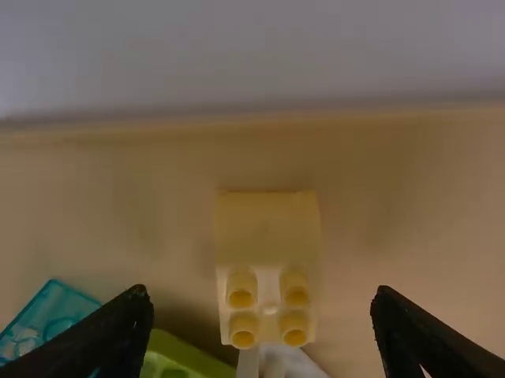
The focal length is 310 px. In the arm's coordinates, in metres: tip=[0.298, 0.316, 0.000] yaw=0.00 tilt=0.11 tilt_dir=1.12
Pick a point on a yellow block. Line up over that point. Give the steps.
Yellow block: pixel (268, 228)
Spot straight below the gripper: (260, 302)
Gap right in the image ≈ 0.003 m
Gap up in the image ≈ 0.022 m
Image right, in the arm's axes = (cos(yaw), sin(yaw)) = (cos(0.00), sin(0.00)) = (1.000, 0.000)
Image up, in the arm's axes = (-sin(yaw), cos(yaw)) = (0.000, 1.000)
Move = gap right · image right + gap up · image up = 0.003 · (1.000, 0.000) + 0.022 · (0.000, 1.000) = (0.003, 0.022) m
Target = tip + move = (0.298, 0.316) + (0.003, 0.022) = (0.301, 0.338) m
Length of the move = √(0.003² + 0.022²) = 0.022 m
Lined up already (within 0.02 m)? 0.022 ≥ 0.02, so no
